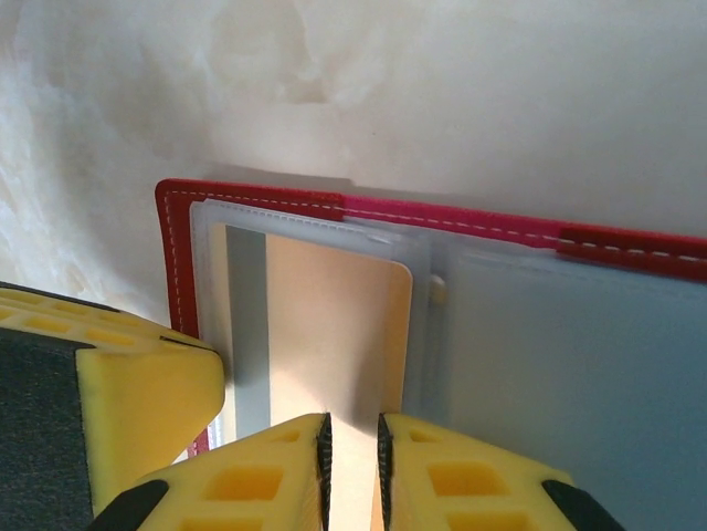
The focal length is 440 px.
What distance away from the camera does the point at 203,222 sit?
0.113 metres

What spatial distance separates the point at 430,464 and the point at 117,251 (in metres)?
0.134

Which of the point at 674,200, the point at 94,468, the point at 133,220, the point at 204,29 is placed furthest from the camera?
the point at 133,220

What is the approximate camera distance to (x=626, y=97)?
6.2 cm

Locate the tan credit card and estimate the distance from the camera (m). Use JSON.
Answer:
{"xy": [331, 332], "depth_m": 0.099}

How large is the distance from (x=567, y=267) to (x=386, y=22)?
5.3 cm

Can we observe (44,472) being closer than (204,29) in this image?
Yes

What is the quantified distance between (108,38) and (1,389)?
10.1 centimetres

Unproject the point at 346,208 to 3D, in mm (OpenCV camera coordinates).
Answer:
(-2, -13, 92)

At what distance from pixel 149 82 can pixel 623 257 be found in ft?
0.401

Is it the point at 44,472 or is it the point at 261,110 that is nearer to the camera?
the point at 44,472

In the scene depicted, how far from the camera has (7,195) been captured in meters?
0.196

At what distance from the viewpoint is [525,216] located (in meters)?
0.074

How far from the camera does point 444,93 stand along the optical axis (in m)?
0.076

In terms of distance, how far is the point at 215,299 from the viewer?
114mm

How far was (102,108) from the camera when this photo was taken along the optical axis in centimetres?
13.6

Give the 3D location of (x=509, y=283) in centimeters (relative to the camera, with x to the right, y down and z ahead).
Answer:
(2.8, 0.2, 7.7)

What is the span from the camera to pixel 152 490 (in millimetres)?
62
